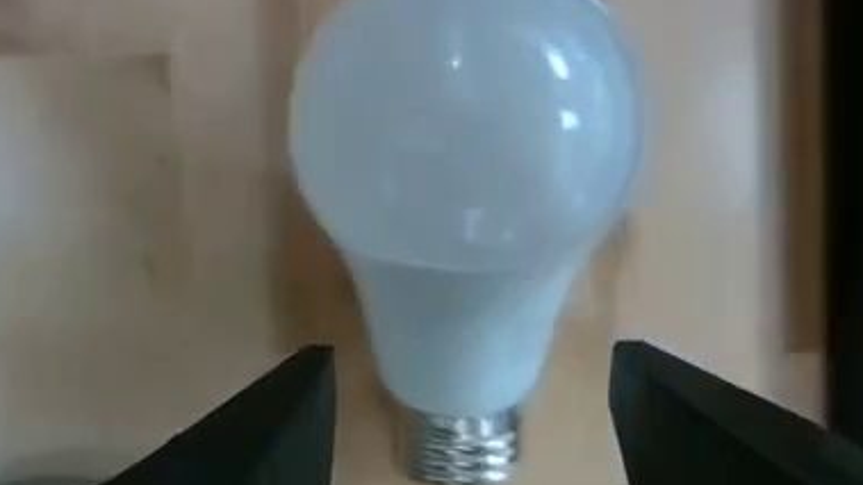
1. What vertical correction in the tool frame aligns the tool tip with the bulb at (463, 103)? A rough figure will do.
Go 4cm up.
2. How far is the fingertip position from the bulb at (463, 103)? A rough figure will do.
That's about 4cm.
